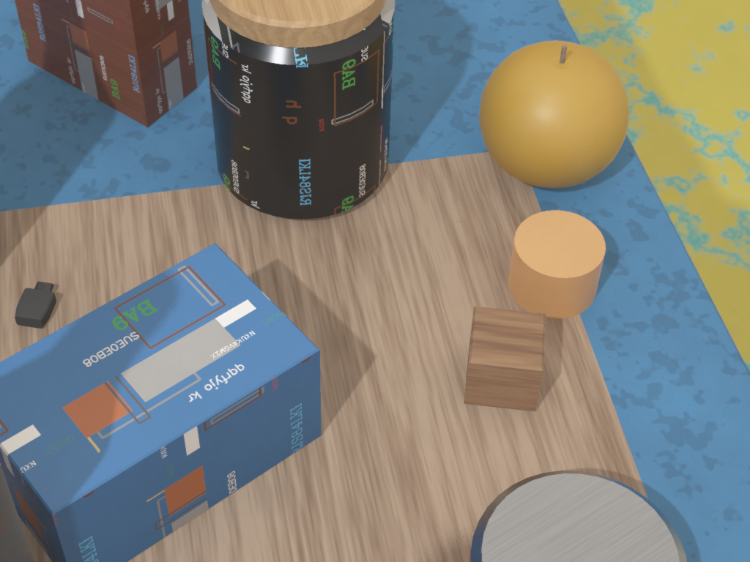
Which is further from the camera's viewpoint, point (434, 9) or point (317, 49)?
point (434, 9)

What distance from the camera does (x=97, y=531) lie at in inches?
21.04

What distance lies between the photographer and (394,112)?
0.746 m

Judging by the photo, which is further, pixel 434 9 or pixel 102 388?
pixel 434 9

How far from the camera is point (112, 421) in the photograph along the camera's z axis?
53.4 centimetres

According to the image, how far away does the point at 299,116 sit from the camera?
2.071 feet

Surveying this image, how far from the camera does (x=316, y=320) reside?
25.59 inches

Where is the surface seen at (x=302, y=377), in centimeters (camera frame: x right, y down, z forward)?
(-3.0, 4.0, 56.4)

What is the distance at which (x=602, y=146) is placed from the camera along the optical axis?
67.0 centimetres

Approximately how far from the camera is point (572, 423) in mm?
615

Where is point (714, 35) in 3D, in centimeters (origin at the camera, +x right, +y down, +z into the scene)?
(45.7, -33.1, 184.3)

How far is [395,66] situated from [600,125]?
0.496 feet

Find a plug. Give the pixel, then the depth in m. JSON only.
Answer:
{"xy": [36, 306], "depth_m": 0.642}

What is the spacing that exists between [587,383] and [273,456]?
0.149 m

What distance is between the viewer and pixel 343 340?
0.643m

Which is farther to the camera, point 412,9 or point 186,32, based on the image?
point 412,9

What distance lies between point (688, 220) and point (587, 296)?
1011mm

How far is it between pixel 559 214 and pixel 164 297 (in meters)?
0.199
